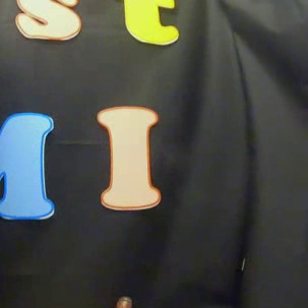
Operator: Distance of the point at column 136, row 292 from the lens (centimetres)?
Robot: Somewhere near 86.5 cm.
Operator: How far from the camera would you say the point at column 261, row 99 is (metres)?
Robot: 0.916 m.
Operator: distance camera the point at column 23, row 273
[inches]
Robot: About 29.7 in from the camera.
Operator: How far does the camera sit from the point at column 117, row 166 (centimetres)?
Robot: It's roughly 85.2 cm from the lens.
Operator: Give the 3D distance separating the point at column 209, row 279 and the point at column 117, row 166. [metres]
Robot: My estimate is 0.462 m.
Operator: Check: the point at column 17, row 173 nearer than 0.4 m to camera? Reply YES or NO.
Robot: NO.
